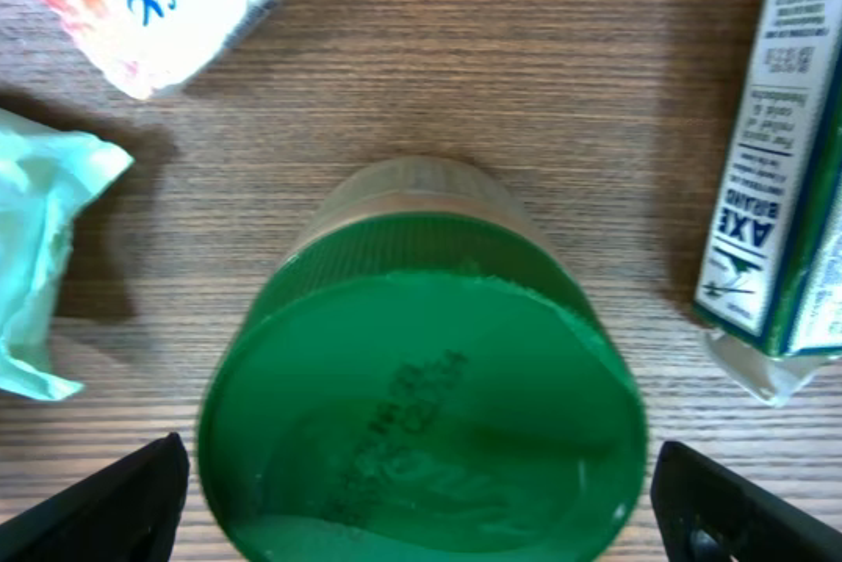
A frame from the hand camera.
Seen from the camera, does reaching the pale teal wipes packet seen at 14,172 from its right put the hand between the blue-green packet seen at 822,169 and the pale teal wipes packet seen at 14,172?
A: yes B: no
A
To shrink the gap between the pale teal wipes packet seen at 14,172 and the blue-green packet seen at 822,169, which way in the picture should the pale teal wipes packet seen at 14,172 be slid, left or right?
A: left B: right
B
